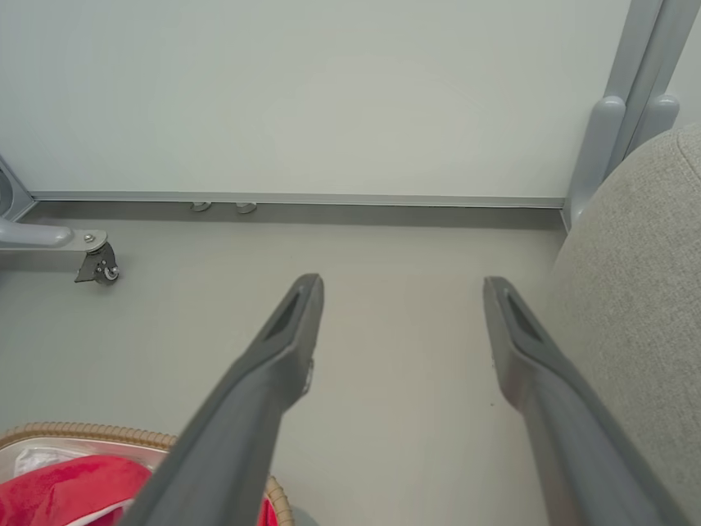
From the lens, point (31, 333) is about 63.4 centimetres away.
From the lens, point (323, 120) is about 56.4 centimetres away.
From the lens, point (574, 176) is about 54.6 centimetres away.
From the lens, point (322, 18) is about 47.2 centimetres away.
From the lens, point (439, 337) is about 53.3 centimetres away.
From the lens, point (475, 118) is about 52.2 centimetres away.
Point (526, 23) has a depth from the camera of 43.3 centimetres.
